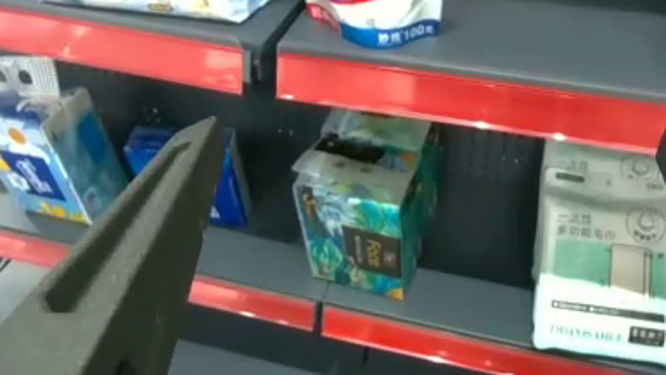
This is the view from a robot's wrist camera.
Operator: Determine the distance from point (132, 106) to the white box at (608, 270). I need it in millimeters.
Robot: 748mm.
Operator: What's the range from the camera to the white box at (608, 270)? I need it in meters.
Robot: 0.669m.
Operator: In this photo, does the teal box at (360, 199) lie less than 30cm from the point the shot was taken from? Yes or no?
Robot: No.
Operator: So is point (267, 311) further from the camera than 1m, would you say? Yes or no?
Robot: No.
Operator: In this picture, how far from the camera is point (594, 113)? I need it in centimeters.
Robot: 42.4cm.
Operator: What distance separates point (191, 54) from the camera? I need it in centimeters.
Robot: 50.9cm.
